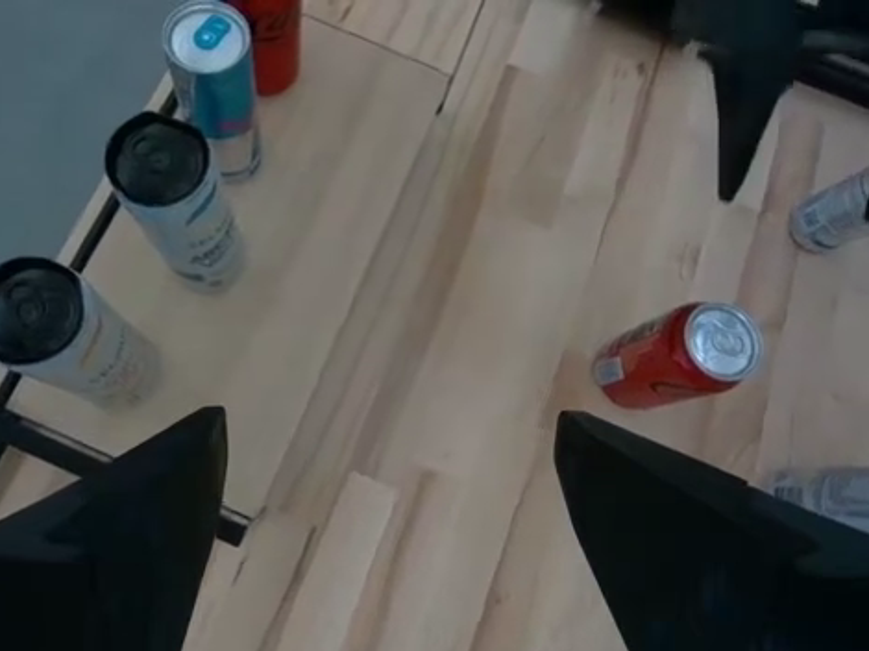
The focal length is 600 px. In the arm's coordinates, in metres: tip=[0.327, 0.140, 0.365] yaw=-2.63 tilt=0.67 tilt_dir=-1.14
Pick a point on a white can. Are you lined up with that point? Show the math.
White can: at (43, 324)
Going straight down, the gripper lands at: (338, 516)
Offset right in the image: about -0.148 m
Offset up in the image: about 0.080 m
Image right, in the arm's axes = (cos(yaw), sin(yaw)) = (cos(-2.63), sin(-2.63)) = (-0.872, -0.490)
Image up, in the arm's axes = (-sin(yaw), cos(yaw)) = (0.490, -0.872)
Move = offset right * image right + offset up * image up = -0.148 * (-0.872, -0.490) + 0.080 * (0.490, -0.872) = (0.168, 0.003) m
Target = tip + move = (0.327, 0.140) + (0.168, 0.003) = (0.495, 0.143) m
Distance to move = sqrt(0.168^2 + 0.003^2) = 0.168 m
Lined up (within 0.02 m)? 0.168 >= 0.02, so no
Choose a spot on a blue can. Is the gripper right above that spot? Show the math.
Blue can: at (208, 30)
Going straight down, the gripper lands at: (338, 516)
Offset right in the image: about -0.087 m
Offset up in the image: about 0.272 m
Image right, in the arm's axes = (cos(yaw), sin(yaw)) = (cos(-2.63), sin(-2.63)) = (-0.872, -0.490)
Image up, in the arm's axes = (-sin(yaw), cos(yaw)) = (0.490, -0.872)
Move = offset right * image right + offset up * image up = -0.087 * (-0.872, -0.490) + 0.272 * (0.490, -0.872) = (0.209, -0.195) m
Target = tip + move = (0.327, 0.140) + (0.209, -0.195) = (0.536, -0.055) m
Distance to move = sqrt(0.209^2 + (-0.195)^2) = 0.286 m
Lined up (within 0.02 m)? 0.286 >= 0.02, so no
